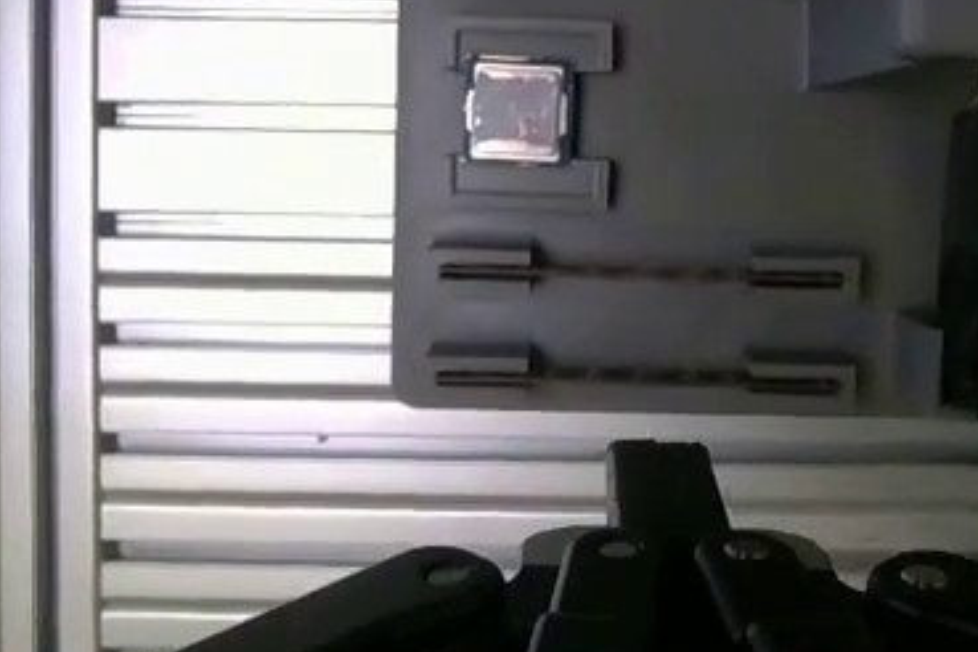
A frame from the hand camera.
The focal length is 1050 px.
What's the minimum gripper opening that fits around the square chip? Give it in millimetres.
about 35mm
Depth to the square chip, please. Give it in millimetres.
about 355mm
